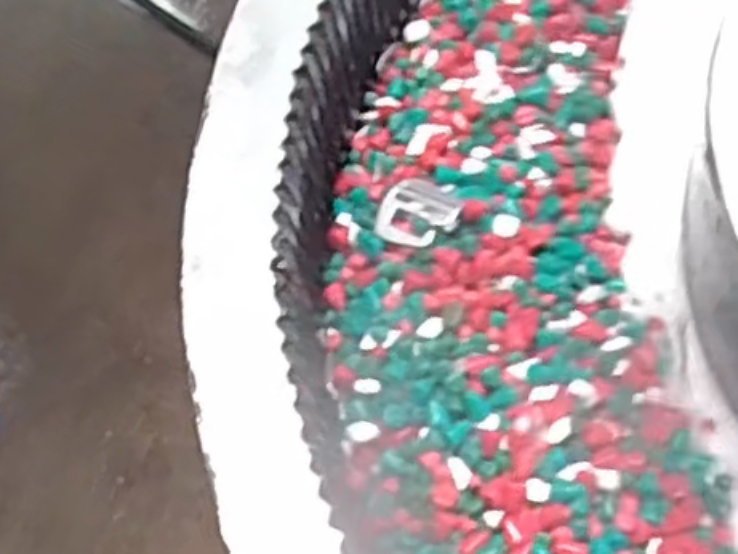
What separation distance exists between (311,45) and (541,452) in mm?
260

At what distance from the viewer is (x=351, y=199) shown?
633 millimetres

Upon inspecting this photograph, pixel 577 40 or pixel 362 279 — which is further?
pixel 577 40

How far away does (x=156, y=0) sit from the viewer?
1.768 meters

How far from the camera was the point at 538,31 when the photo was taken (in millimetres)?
665

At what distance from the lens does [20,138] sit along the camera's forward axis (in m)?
1.663

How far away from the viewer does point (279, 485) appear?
45.3 centimetres

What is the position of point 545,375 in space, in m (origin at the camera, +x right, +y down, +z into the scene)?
(0.100, 0.056, 0.561)

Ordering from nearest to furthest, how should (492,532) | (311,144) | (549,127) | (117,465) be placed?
1. (492,532)
2. (311,144)
3. (549,127)
4. (117,465)

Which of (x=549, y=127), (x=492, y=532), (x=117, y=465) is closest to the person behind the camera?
(x=492, y=532)

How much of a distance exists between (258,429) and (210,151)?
6.24 inches

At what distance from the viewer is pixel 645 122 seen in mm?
638

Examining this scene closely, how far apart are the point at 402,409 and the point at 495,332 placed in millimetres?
71

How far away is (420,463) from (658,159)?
250 mm

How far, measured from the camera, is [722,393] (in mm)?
562

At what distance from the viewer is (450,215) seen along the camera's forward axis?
598 millimetres

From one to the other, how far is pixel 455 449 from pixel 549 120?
9.15 inches

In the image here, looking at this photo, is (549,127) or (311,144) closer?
(311,144)

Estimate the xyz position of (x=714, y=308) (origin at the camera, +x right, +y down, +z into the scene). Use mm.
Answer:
(198, 18, 564)

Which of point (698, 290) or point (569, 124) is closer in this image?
point (698, 290)

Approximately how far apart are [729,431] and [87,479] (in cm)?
109.5

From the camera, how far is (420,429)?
1.815 ft

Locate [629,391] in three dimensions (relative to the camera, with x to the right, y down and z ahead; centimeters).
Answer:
(15.1, 6.6, 57.1)
